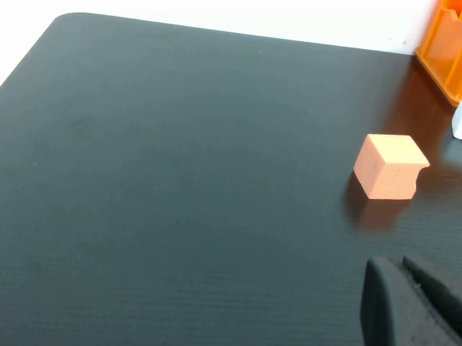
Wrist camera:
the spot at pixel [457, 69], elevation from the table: 0.03 metres
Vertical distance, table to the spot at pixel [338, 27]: 0.02 metres
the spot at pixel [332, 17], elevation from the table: 0.03 metres
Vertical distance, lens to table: 0.22 metres
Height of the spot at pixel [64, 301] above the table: 0.00 metres
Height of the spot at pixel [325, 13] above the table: 0.04 metres
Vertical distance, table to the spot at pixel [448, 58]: 0.03 metres
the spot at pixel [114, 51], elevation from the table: 0.00 metres
